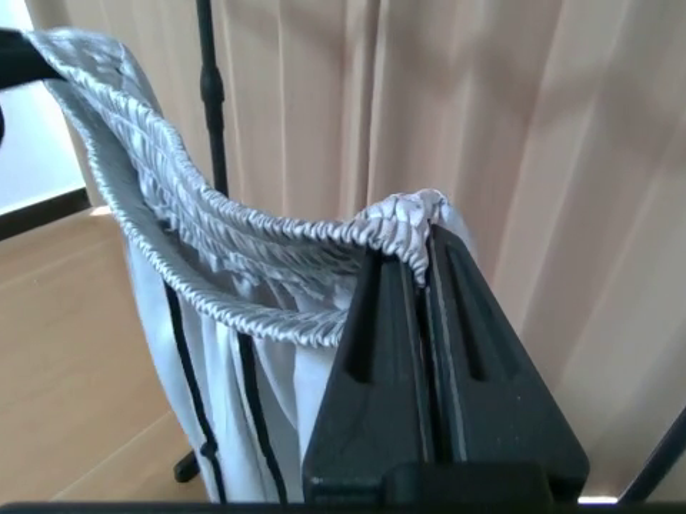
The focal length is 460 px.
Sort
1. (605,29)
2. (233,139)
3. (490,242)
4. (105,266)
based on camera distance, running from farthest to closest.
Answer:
1. (105,266)
2. (233,139)
3. (490,242)
4. (605,29)

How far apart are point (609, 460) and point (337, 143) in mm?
875

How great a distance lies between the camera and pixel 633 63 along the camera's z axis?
21.99 inches

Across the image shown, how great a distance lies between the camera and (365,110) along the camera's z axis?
833 mm

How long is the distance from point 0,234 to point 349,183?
56.56 inches

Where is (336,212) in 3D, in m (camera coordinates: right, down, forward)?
(-0.013, -0.096, 1.008)

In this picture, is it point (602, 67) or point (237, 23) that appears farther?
point (237, 23)

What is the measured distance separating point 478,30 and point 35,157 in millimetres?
1690

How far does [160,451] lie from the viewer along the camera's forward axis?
1.06 meters

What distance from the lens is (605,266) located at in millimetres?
713

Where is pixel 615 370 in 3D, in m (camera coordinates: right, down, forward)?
(0.505, 0.212, 0.817)

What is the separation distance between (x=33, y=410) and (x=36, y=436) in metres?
0.07

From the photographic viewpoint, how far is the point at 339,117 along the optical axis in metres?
0.86

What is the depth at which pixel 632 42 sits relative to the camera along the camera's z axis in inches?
21.54

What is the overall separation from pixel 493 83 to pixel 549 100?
84 millimetres

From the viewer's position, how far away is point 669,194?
60.8 centimetres

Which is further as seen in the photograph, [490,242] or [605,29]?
[490,242]

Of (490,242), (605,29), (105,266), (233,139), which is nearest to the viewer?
(605,29)

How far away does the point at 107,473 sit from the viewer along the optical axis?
103.5cm

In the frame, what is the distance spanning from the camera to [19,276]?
1514mm

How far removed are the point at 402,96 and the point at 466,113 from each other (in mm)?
114

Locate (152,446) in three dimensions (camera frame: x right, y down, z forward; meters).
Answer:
(-0.427, 0.426, 1.066)

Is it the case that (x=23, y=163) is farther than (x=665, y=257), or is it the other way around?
(x=23, y=163)
